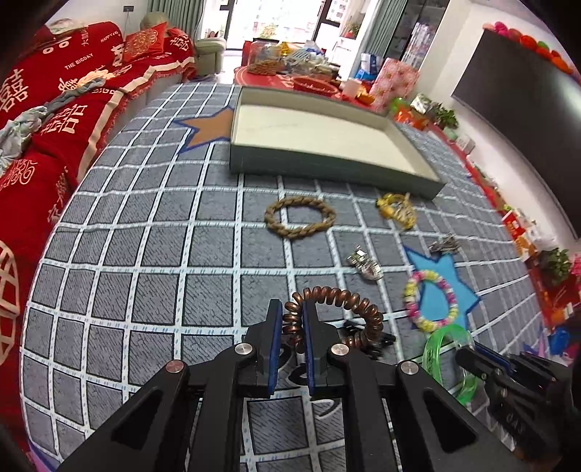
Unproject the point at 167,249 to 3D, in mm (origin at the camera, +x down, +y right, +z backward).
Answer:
(0, -95, -151)

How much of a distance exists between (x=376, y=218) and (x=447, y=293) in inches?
4.35

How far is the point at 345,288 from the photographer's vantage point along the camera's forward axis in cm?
16.7

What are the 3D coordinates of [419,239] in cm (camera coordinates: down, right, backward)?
(-1.1, 14.2, -22.4)

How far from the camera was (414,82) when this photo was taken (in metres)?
1.713

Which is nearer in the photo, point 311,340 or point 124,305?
point 311,340

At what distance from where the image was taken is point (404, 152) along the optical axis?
1.104ft

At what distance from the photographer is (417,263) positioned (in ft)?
0.662

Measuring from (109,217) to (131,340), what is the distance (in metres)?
0.115

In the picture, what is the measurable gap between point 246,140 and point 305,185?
10.0 centimetres

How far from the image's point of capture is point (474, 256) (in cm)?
24.0

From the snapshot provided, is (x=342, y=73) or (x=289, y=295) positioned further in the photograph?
(x=342, y=73)

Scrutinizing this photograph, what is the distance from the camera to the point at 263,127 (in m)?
0.273

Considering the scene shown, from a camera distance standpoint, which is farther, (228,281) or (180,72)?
(180,72)

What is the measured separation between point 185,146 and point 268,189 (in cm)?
12.3

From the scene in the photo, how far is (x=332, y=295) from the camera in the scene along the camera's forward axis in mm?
125

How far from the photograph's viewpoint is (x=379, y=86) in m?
1.890
